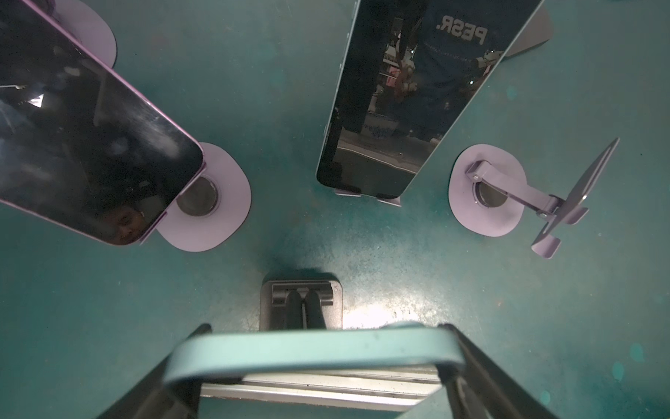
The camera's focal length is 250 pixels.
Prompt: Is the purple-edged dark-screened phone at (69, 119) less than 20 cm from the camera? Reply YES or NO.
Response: YES

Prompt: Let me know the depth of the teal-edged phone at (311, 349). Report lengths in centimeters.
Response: 5.4 cm

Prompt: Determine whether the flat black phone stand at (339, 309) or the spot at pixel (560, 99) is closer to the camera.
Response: the flat black phone stand at (339, 309)

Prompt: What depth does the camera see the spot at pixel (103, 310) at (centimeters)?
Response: 19.7 cm

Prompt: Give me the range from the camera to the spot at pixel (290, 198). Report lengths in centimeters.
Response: 22.3 cm

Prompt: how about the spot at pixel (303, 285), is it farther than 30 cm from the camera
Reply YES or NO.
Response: NO

